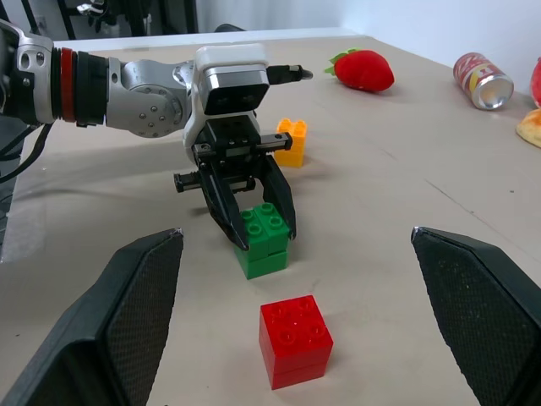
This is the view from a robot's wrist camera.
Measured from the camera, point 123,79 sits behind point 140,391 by 20.8 cm.
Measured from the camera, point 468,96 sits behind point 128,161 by 18.8 cm.
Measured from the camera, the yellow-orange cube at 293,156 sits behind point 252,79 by 12.2 cm.
